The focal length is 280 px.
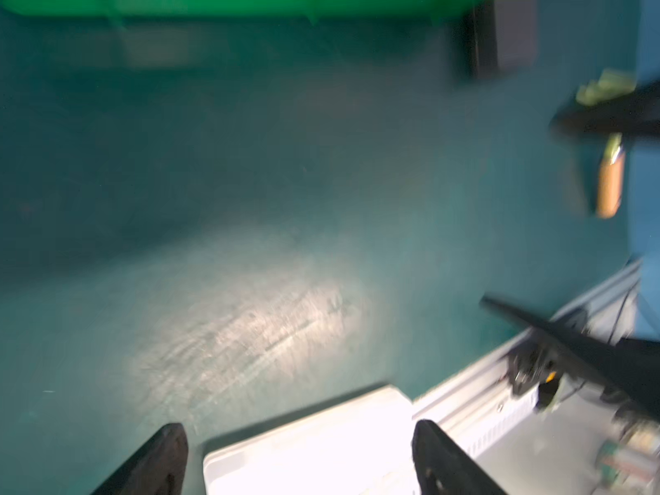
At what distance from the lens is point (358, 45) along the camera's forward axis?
232 millimetres

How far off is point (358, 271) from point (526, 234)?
26.5 cm

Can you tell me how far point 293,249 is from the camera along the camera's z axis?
0.220m

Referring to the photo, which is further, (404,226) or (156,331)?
(404,226)

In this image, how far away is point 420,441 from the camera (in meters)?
0.085

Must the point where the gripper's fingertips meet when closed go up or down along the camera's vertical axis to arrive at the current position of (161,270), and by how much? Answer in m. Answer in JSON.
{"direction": "up", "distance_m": 0.040}

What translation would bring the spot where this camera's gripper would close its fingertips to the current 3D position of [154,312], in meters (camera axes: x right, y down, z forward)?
(-0.107, -0.014, 0.078)

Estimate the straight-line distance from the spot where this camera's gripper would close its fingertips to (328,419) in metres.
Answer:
0.171

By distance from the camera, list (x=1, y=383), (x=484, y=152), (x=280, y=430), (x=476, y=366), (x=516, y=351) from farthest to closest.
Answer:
1. (x=516, y=351)
2. (x=476, y=366)
3. (x=484, y=152)
4. (x=280, y=430)
5. (x=1, y=383)

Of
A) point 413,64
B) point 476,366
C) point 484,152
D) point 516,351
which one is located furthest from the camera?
point 516,351

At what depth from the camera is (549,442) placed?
49.3cm

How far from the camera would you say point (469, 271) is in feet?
1.102

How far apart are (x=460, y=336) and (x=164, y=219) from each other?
1.094 feet

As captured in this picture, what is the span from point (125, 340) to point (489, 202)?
37.2 centimetres

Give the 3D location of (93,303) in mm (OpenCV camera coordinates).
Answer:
(-144, 32, 153)

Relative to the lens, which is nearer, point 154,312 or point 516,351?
point 154,312

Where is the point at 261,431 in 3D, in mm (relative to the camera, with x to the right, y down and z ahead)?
(-58, 145, 222)

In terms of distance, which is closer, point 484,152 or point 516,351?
point 484,152

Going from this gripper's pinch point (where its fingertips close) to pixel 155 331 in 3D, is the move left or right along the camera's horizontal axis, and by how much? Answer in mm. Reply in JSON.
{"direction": "left", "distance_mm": 107}

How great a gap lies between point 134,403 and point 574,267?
588 millimetres

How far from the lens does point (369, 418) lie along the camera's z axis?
25.7 cm

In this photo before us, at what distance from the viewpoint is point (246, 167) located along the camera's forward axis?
7.70 inches

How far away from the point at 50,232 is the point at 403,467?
0.378 meters

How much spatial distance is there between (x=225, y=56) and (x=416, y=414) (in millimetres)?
368

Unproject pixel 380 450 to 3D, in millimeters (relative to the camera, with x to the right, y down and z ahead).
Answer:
(49, 191, 275)

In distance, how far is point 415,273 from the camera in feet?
0.959

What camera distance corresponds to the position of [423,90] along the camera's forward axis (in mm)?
272
